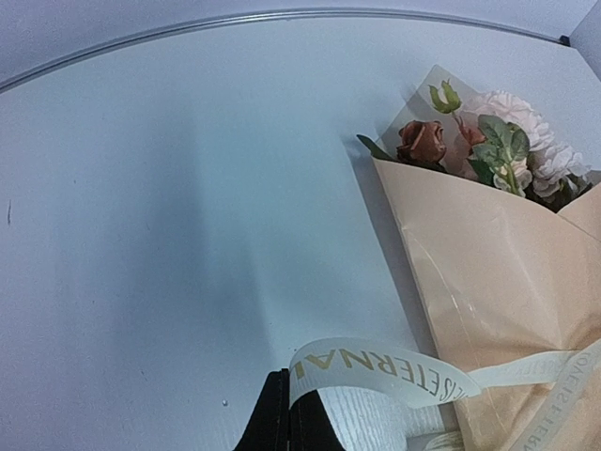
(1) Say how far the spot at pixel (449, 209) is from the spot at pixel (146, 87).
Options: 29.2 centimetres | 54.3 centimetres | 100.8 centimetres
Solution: 29.2 centimetres
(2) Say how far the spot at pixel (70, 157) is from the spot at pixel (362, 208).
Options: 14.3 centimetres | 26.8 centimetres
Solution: 26.8 centimetres
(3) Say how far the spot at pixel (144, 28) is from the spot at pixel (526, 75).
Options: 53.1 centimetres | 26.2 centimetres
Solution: 53.1 centimetres
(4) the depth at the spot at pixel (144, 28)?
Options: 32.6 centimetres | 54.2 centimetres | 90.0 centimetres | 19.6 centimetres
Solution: 32.6 centimetres
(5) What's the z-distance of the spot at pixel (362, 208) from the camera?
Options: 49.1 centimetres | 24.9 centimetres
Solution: 24.9 centimetres
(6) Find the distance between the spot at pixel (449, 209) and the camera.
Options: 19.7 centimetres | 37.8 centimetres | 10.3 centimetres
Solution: 19.7 centimetres
